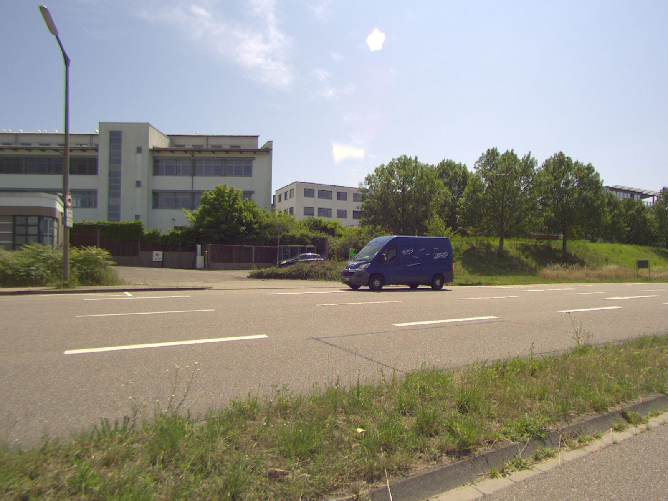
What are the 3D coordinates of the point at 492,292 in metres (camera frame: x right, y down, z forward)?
(6.27, 1.60, 16.22)

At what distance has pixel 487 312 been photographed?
10395 millimetres

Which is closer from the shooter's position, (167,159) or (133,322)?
(133,322)

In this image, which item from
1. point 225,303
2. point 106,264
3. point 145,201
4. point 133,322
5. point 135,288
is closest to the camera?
point 133,322

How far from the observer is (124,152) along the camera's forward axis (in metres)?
49.8

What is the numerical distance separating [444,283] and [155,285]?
13021mm

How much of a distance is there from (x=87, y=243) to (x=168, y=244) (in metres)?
22.6

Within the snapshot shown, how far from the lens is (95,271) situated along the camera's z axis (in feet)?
58.3

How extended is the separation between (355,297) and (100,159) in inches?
1887

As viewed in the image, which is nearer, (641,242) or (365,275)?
(365,275)

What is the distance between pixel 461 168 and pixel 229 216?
27559 mm

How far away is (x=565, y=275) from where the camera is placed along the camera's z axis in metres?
30.0

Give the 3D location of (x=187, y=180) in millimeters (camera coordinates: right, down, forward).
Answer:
(-18097, -8358, 51019)

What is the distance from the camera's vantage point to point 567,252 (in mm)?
45316

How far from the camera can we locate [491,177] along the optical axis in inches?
1474

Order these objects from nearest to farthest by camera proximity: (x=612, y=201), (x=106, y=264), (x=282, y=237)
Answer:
1. (x=106, y=264)
2. (x=282, y=237)
3. (x=612, y=201)

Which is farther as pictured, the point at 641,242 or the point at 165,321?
the point at 641,242

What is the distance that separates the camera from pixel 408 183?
39271 mm

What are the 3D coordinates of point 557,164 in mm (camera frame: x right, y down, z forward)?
(24349, -9010, 44682)

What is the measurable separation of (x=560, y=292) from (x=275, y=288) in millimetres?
11405

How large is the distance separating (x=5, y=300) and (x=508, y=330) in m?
12.5

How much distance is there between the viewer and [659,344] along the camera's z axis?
20.4ft

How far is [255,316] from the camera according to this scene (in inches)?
359
